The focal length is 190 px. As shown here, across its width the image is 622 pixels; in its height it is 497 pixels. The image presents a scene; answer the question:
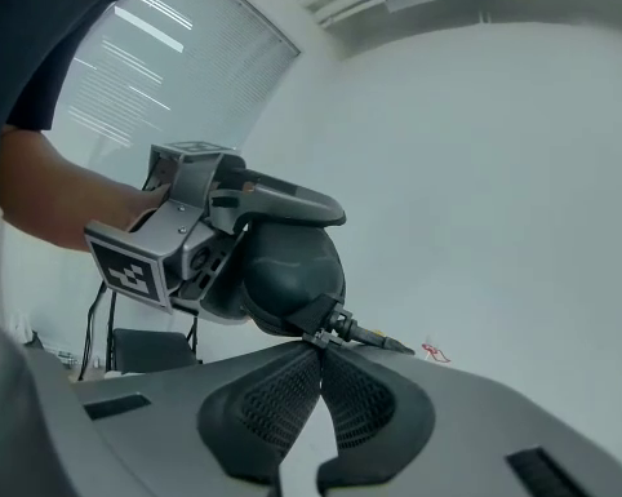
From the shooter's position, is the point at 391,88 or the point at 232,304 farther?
the point at 391,88

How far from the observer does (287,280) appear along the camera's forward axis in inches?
4.56

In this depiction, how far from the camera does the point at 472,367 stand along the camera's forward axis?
1.090 feet

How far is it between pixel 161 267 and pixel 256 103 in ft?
4.539

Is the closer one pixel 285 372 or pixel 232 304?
pixel 285 372

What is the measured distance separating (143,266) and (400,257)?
1.891ft

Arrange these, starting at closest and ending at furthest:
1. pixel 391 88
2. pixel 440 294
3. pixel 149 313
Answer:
pixel 440 294 → pixel 391 88 → pixel 149 313

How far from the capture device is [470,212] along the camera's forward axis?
0.435 metres

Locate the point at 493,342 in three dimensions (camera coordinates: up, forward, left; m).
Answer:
(-0.223, 0.318, -0.417)

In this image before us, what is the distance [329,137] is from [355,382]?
3.641ft

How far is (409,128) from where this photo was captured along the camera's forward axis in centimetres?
64.5

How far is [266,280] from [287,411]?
0.235ft

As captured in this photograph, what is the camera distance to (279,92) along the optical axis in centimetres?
112.0

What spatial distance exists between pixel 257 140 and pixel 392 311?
1236mm

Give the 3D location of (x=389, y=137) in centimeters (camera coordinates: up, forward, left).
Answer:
(46.1, 70.1, -31.9)

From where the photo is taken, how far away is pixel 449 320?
405 mm

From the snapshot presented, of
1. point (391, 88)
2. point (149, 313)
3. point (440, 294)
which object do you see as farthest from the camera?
point (149, 313)

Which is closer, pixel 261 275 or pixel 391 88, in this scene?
pixel 261 275

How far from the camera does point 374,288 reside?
56.9cm

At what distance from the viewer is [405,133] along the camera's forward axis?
651 mm

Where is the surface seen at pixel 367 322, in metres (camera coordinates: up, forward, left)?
(-0.223, 0.553, -0.167)

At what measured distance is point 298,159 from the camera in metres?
1.088

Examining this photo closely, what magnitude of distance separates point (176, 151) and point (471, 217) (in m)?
0.625
